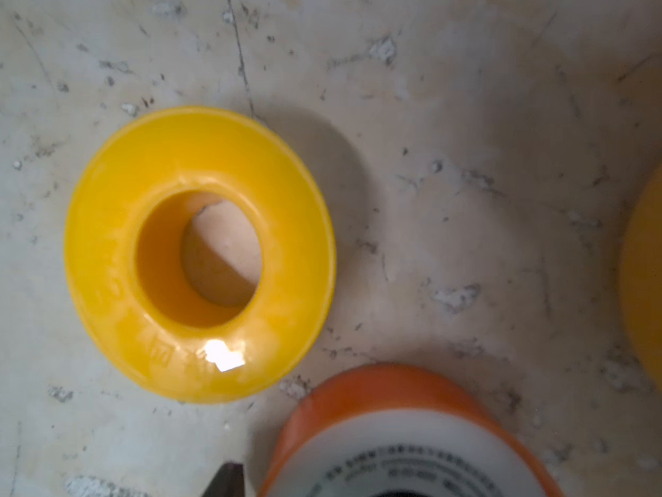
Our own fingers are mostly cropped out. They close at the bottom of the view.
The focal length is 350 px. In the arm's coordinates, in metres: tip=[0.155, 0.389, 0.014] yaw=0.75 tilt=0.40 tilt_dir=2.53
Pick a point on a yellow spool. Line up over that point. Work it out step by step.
Yellow spool: pixel (201, 350)
Where the gripper would land: (294, 483)
Offset right in the image ≈ -0.018 m
Offset up in the image ≈ 0.038 m
Image right, in the arm's axes = (cos(yaw), sin(yaw)) = (cos(0.75), sin(0.75)) = (0.732, 0.682)
Image up, in the arm's axes = (-sin(yaw), cos(yaw)) = (-0.682, 0.732)
Move = offset right × image right + offset up × image up = -0.018 × (0.732, 0.682) + 0.038 × (-0.682, 0.732) = (-0.039, 0.016) m
Goal = tip + move = (0.155, 0.389) + (-0.039, 0.016) = (0.116, 0.405) m
Length of the move = √((-0.039)² + 0.016²) = 0.042 m
Lined up to begin with (within 0.02 m)? 0.042 ≥ 0.02, so no
